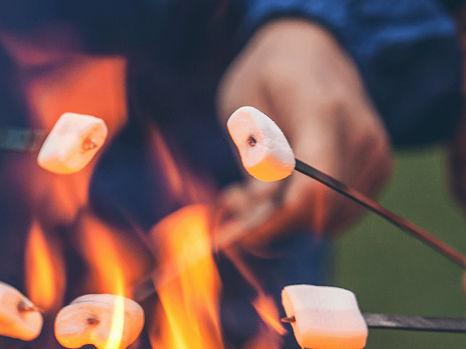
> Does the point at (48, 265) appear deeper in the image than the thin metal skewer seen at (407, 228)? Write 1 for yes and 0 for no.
1
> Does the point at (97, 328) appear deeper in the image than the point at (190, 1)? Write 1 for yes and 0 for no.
0
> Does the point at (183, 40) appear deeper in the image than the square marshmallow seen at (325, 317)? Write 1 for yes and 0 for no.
1
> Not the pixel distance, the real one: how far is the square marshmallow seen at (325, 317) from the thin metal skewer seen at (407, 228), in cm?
6.6 centimetres.
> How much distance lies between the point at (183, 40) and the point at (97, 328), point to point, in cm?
24.8 centimetres.
